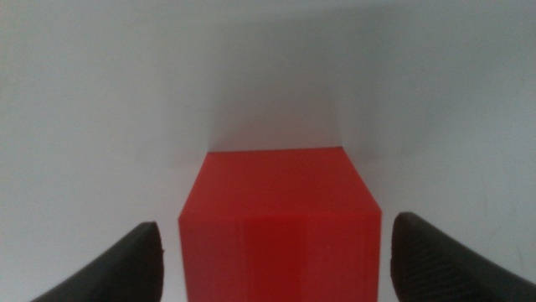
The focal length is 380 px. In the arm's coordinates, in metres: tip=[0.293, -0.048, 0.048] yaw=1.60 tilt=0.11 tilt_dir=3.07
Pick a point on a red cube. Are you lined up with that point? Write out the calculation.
Red cube: at (280, 219)
Going straight down, the gripper lands at: (284, 244)
Gap right in the picture ≈ -0.001 m
Gap up in the picture ≈ 0.019 m
Picture right, in the arm's axes = (cos(yaw), sin(yaw)) = (cos(1.60), sin(1.60)) = (-0.029, 1.000)
Picture up, in the arm's axes = (-sin(yaw), cos(yaw)) = (-1.000, -0.029)
Move = gap right · picture right + gap up · picture up = -0.001 · (-0.029, 1.000) + 0.019 · (-1.000, -0.029) = (-0.019, -0.002) m
Goal = tip + move = (0.293, -0.048) + (-0.019, -0.002) = (0.274, -0.050) m
Length of the move = √((-0.019)² + (-0.002)²) = 0.019 m
Lined up (within 0.02 m)? 0.019 < 0.02, so yes
